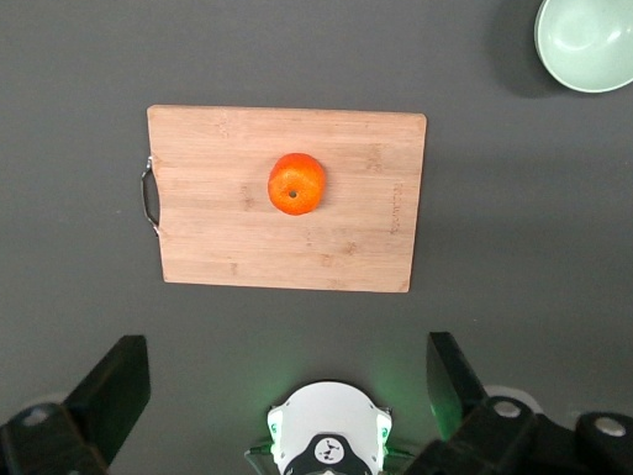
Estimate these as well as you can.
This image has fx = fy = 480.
1. What's the orange's width?
A. 0.061 metres
B. 0.127 metres
A. 0.061 metres
